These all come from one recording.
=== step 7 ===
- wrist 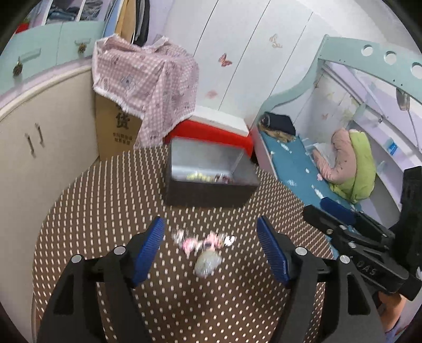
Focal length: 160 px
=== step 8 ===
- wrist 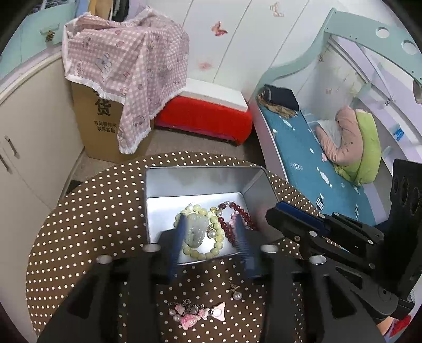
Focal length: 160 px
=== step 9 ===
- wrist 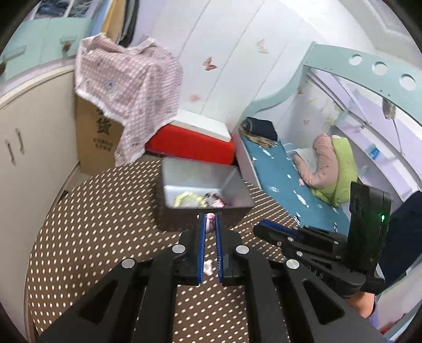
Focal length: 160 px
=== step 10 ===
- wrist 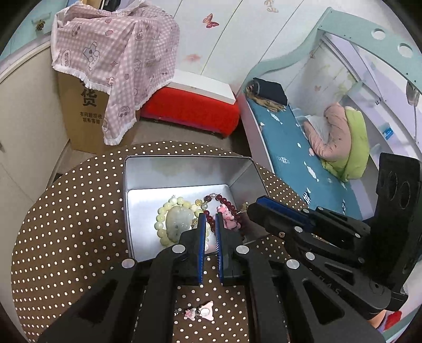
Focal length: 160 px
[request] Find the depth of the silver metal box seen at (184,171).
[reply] 178 mm.
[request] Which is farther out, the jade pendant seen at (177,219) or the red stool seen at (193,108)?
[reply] The red stool.
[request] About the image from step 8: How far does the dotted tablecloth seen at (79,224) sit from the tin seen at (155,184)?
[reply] 119 mm.
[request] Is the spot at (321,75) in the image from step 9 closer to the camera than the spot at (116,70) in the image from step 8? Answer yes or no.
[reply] No.
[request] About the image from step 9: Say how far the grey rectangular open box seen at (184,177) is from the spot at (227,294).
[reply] 211 mm.
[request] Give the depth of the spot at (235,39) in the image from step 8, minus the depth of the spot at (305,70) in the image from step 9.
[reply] -219 mm.
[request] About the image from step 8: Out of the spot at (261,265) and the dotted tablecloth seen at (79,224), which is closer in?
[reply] The spot at (261,265).
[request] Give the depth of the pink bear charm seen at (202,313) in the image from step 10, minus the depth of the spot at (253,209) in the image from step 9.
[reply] -223 mm.
